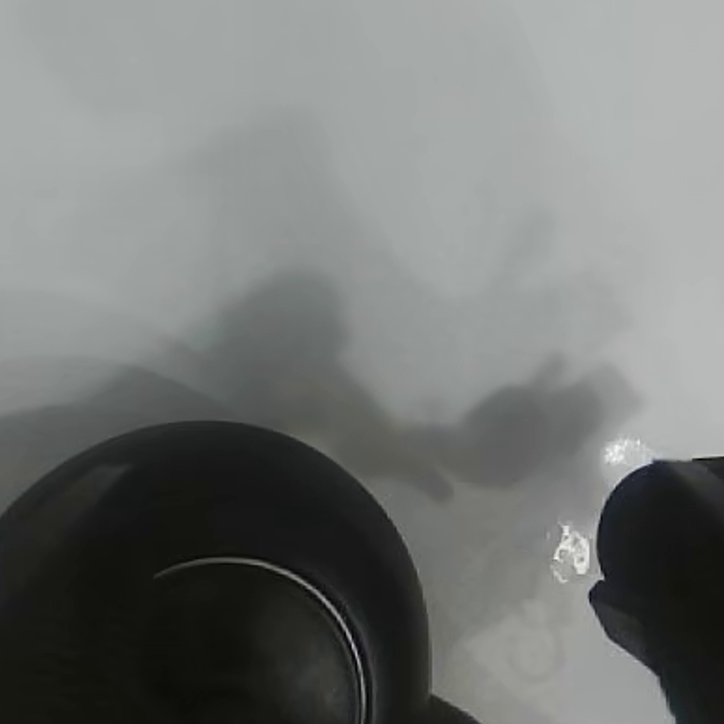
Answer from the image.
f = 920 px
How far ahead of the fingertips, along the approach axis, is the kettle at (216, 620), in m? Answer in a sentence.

Moving straight along its axis, the tool tip reaches the level of the kettle at (216, 620) after 0.092 m.

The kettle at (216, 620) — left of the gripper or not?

Yes

